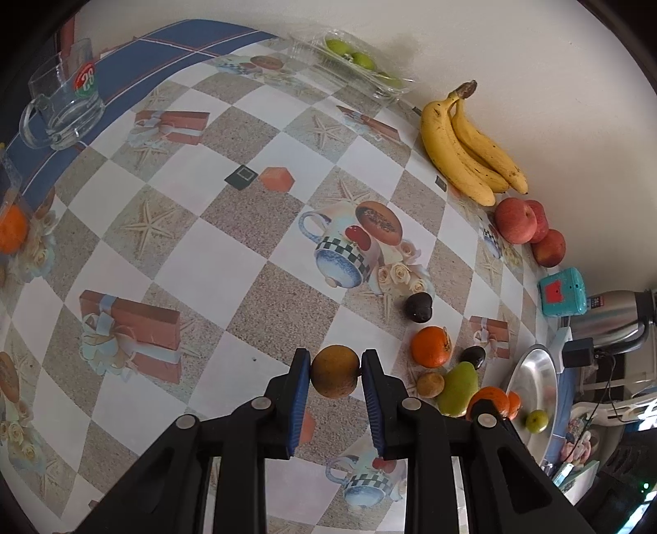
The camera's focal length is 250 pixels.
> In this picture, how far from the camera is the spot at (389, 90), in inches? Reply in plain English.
The spot at (389, 90) appears at a camera distance of 9.2 in.
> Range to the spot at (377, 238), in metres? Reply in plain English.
Along the camera's viewing axis, the spot at (377, 238) is 0.229 m out.
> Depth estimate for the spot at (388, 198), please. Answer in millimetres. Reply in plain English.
The camera is separated from the spot at (388, 198) by 244 mm.
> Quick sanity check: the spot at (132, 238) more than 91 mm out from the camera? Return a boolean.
True
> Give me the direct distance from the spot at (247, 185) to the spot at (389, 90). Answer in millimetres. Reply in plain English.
Taking depth into account, the spot at (247, 185) and the spot at (389, 90) are 216 mm apart.
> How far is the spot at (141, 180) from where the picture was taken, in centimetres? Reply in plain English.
The spot at (141, 180) appears at a camera distance of 15.6 cm.
